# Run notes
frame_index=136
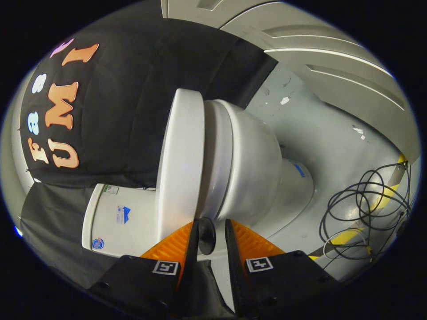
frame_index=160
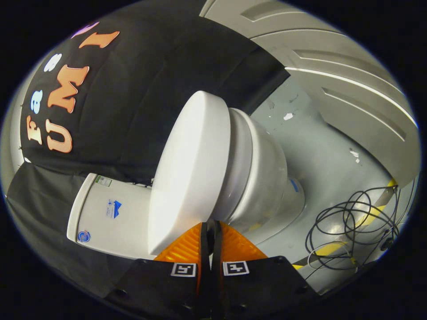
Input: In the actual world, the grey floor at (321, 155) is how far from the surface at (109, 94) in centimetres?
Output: It comes to 121.2 centimetres.
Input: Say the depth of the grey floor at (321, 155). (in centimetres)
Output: 46.4 centimetres.
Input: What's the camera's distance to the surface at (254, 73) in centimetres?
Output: About 77.0 centimetres from the camera.
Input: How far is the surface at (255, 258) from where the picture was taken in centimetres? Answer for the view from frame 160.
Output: It's 7.5 centimetres away.
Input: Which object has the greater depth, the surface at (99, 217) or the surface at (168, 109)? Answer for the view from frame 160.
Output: I'd go with the surface at (168, 109).
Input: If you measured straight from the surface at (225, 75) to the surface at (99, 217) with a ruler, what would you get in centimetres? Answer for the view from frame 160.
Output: My estimate is 105.4 centimetres.
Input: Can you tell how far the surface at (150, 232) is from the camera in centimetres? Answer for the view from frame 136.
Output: Maybe 44.4 centimetres.
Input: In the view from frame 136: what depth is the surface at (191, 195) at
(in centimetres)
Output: Depth: 13.3 centimetres.
